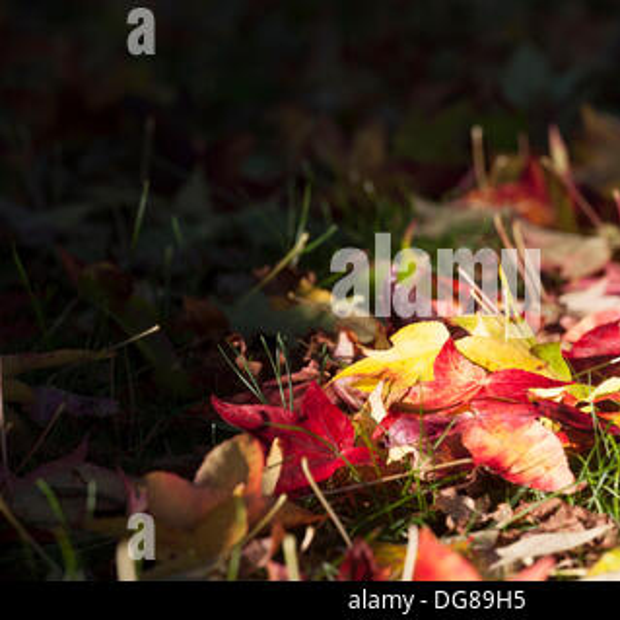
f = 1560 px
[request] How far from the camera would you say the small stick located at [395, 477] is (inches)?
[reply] That's 28.9 inches.
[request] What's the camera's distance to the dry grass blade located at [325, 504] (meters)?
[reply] About 0.684 meters from the camera.
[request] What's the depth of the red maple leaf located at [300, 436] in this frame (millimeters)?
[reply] Roughly 740 millimeters.
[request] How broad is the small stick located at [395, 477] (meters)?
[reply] The small stick located at [395, 477]: about 0.002 meters.
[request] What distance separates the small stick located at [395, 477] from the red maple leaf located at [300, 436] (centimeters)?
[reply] Straight line: 5.0 centimeters.
